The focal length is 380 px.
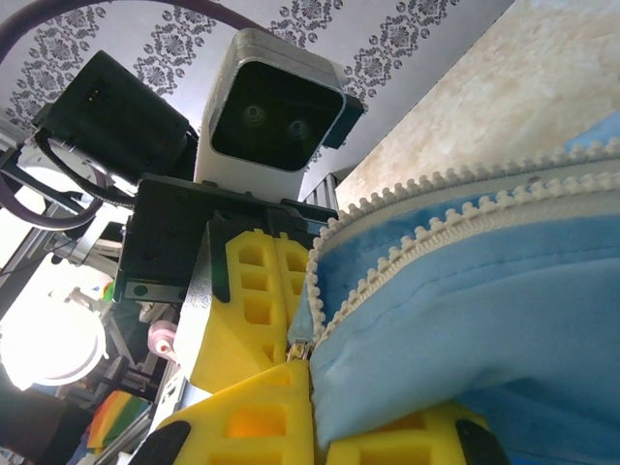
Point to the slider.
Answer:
[298,352]

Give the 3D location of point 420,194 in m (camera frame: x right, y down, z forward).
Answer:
(0.031, -0.012, 0.105)

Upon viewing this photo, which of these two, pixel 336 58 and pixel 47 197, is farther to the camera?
pixel 336 58

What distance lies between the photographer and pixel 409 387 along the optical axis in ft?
0.203

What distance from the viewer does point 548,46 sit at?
0.394 meters

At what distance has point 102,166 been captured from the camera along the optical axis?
0.206 metres

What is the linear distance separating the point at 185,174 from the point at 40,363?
1.814 ft

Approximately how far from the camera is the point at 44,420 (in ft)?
7.134

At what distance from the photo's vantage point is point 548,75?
0.370 m

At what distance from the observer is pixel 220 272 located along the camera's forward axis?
128mm

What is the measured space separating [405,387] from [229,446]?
2.9 cm

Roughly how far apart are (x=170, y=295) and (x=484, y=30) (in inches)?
25.41

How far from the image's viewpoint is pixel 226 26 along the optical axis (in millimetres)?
584

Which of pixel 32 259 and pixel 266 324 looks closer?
pixel 266 324

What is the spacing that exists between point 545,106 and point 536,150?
55mm

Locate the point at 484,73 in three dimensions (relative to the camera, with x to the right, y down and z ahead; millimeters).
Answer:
(217, -203, 468)

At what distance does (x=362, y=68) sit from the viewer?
0.624 metres

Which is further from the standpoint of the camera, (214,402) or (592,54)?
(592,54)
